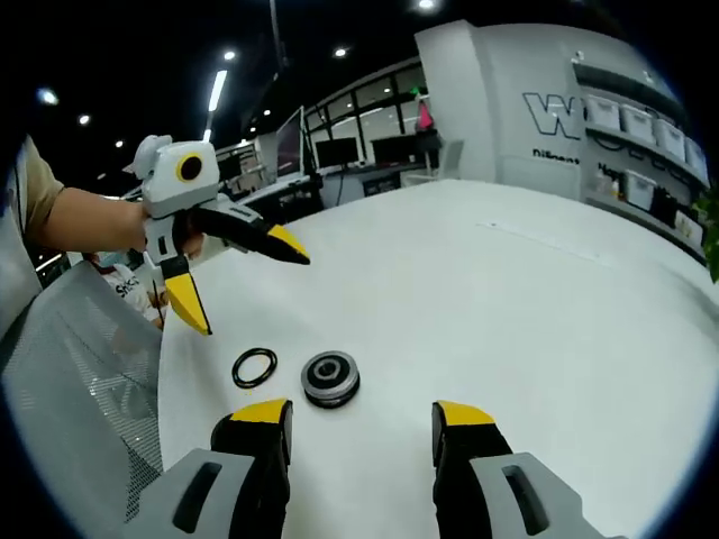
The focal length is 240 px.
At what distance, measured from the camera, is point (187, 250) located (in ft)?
0.694

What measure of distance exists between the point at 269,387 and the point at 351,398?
0.233 feet

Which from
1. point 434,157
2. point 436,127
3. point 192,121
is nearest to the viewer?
point 436,127

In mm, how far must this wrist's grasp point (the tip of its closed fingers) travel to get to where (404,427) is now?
38

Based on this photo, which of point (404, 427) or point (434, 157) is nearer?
point (404, 427)

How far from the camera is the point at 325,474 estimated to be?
0.352 feet

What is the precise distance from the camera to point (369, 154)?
384.6 cm

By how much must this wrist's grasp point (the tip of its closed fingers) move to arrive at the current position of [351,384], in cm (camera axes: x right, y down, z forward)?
(-1.2, 0.6, 2.4)

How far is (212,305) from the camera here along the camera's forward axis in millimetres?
303

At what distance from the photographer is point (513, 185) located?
0.875 meters

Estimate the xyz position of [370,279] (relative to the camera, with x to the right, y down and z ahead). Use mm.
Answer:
(10, -6, 300)

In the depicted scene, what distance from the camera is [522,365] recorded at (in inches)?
5.84

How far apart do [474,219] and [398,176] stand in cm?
189.2

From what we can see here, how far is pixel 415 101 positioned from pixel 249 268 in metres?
3.695

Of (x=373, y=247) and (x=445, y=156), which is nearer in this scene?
(x=373, y=247)

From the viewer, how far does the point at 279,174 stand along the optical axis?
843 mm

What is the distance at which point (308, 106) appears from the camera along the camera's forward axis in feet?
11.564

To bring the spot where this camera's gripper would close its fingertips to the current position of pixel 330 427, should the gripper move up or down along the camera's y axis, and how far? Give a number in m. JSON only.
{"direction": "down", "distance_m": 0.034}

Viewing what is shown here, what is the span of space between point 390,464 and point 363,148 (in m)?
4.561

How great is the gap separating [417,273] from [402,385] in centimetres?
16.4

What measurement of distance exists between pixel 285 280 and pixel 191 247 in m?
0.149

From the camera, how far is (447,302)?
234mm

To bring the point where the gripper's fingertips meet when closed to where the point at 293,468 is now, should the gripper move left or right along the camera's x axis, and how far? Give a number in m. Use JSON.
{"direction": "left", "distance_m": 0.047}

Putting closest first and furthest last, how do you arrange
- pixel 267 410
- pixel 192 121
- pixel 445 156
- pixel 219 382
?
pixel 267 410 < pixel 219 382 < pixel 445 156 < pixel 192 121

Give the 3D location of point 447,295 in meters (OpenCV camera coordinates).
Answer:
(0.091, 0.013, 0.243)

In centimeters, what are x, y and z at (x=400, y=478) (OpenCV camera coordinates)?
(2.2, 11.1, 10.0)
